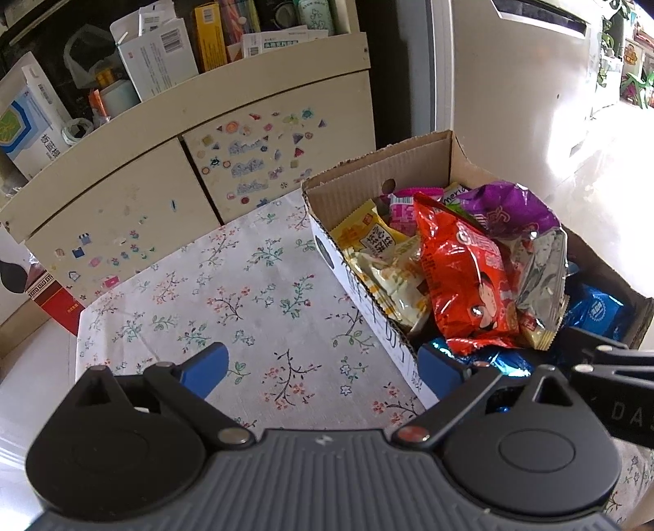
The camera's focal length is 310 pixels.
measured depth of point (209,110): 29.9 centimetres.
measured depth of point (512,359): 15.9 centimetres.
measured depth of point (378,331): 23.4 centimetres.
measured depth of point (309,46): 29.6 centimetres.
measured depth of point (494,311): 16.2 centimetres.
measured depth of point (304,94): 34.0 centimetres.
